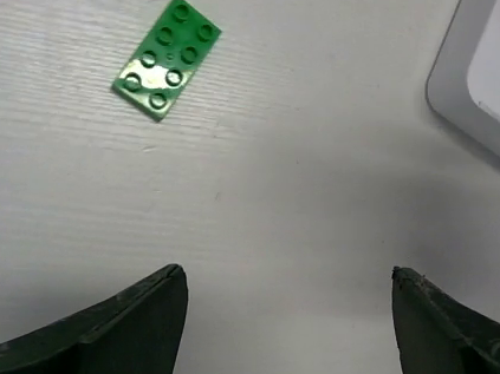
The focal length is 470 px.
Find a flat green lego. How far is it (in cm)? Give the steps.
Pixel: (168, 41)
Opposite edges: (135, 104), (199, 13)
Size in the image = sqrt((199 - 135)^2 + (104 - 13)^2) = 111 px
Actual size ≈ 6.3 cm
Depth = focal length * actual size / size in the image = 470 * 6.3 / 111 = 26.7 cm
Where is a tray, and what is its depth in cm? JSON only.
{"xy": [445, 103], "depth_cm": 33.4}
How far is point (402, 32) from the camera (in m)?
0.333
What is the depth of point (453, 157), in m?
0.364
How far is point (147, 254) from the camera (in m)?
0.271
